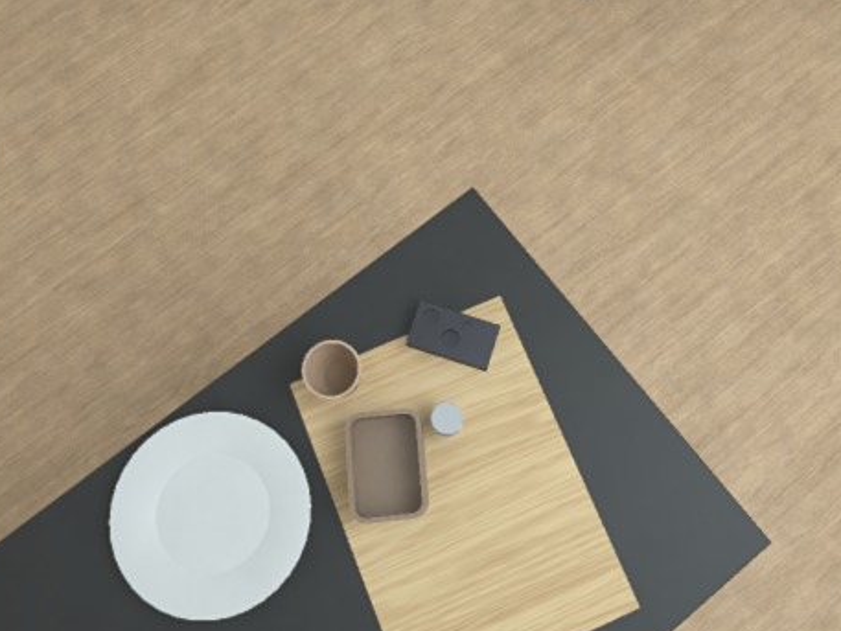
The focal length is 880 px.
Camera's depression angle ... 79 degrees
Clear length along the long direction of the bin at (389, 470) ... 11.4cm
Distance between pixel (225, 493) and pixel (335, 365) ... 20.1cm
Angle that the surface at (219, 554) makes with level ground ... 0 degrees
